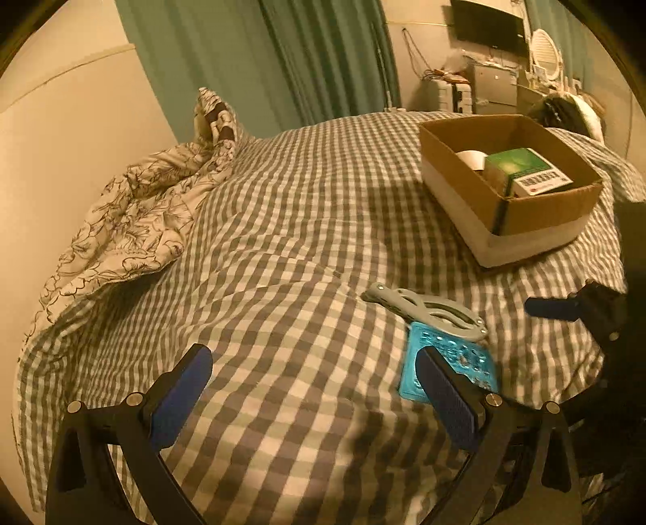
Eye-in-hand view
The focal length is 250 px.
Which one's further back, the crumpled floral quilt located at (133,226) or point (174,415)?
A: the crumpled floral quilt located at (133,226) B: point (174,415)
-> A
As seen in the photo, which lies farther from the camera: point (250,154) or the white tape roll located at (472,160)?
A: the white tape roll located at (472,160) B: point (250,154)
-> B
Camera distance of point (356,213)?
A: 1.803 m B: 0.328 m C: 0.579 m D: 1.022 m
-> B
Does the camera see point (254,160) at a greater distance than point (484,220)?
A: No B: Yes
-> B
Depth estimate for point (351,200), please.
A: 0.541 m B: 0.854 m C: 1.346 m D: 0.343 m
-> D
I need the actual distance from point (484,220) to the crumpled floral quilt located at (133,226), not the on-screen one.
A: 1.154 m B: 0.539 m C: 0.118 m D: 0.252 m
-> B
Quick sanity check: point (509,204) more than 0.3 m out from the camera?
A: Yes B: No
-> B
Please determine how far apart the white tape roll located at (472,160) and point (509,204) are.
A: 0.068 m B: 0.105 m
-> B
